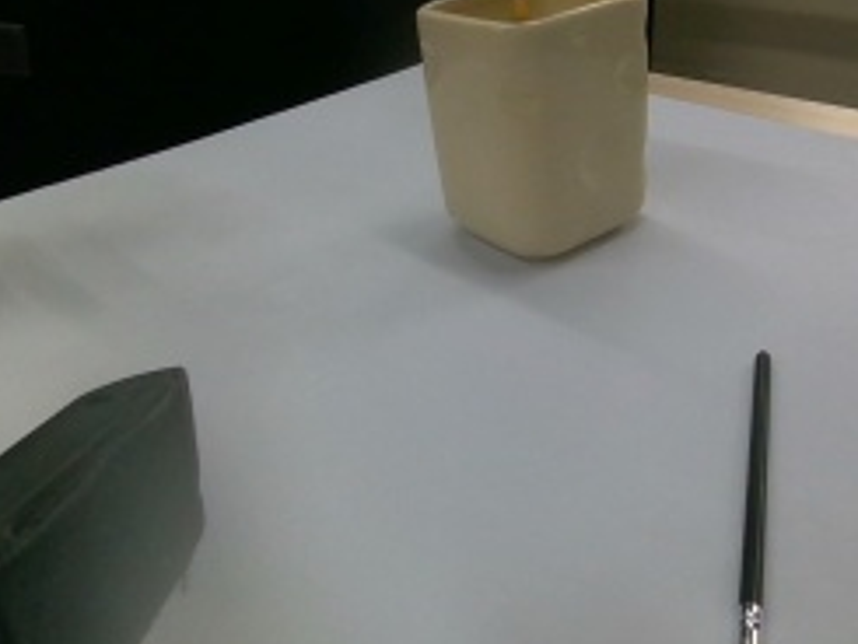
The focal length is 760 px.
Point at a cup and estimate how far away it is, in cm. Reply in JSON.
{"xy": [534, 82], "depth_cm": 30.7}
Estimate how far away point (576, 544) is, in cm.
22.3
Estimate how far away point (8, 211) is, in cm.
50.1
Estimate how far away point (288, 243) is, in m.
0.408
